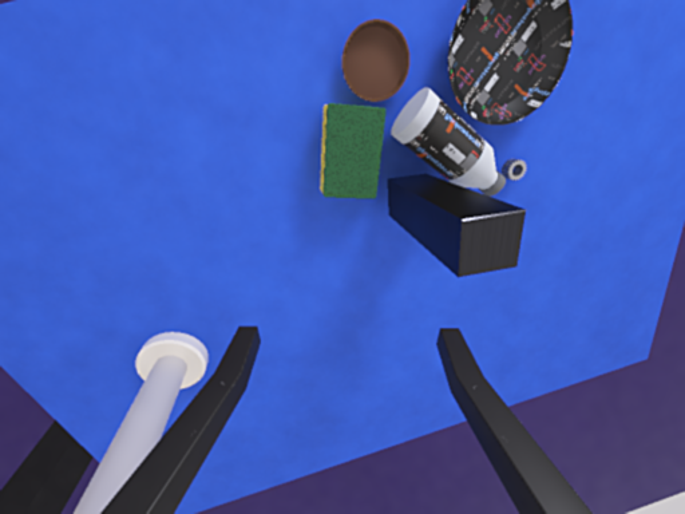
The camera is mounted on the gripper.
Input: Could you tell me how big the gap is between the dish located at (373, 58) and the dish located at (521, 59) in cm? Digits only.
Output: 4.0
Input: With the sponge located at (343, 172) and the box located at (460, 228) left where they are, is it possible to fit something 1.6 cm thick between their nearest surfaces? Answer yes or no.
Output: yes
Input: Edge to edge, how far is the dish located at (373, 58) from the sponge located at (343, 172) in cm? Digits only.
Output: 0.7
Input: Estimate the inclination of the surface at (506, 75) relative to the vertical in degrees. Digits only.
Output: 90
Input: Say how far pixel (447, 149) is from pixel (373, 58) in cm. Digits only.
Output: 12.7
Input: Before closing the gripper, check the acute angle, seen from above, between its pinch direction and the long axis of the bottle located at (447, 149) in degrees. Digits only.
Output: 35
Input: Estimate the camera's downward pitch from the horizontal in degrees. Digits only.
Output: 64
